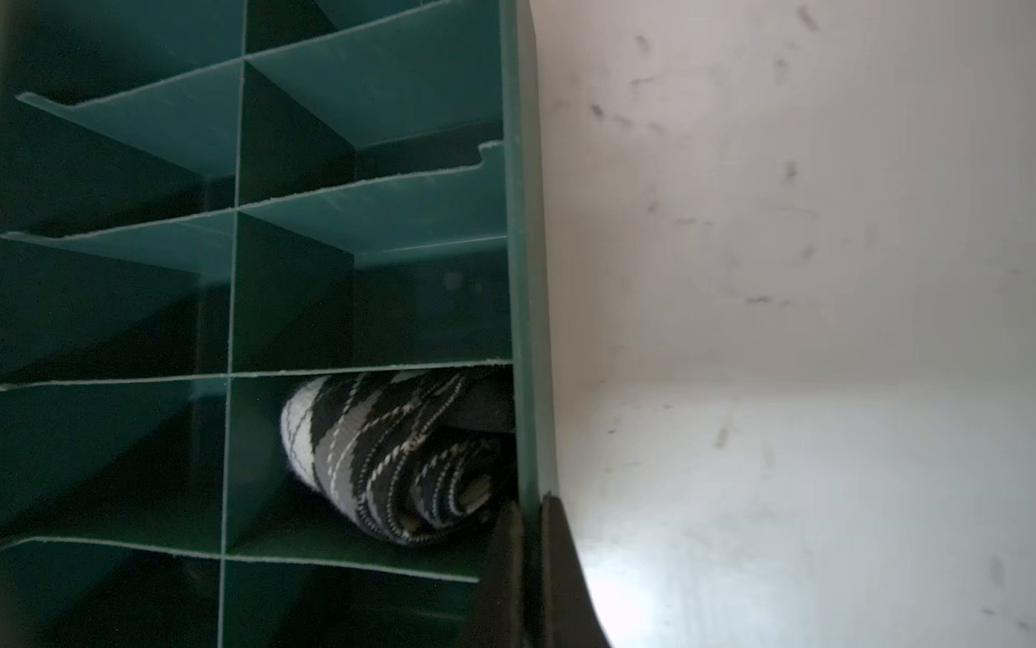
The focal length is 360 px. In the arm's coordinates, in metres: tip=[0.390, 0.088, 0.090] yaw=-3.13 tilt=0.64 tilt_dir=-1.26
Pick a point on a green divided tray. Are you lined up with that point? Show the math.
Green divided tray: pixel (246, 140)
Spot straight below the gripper: (562, 455)
Gap right in the image ≈ -0.117 m
Gap up in the image ≈ 0.122 m
Image right, in the arm's axes = (cos(yaw), sin(yaw)) = (cos(-3.13), sin(-3.13)) = (-1.000, -0.012)
Image up, in the arm's axes = (-sin(yaw), cos(yaw)) = (0.012, -1.000)
Move = gap right * image right + gap up * image up = -0.117 * (-1.000, -0.012) + 0.122 * (0.012, -1.000) = (0.118, -0.121) m
Goal = tip + move = (0.390, 0.088) + (0.118, -0.121) = (0.508, -0.033) m
Distance to move = sqrt(0.118^2 + (-0.121)^2) = 0.169 m
Lined up (within 0.02 m)? 0.169 >= 0.02, so no
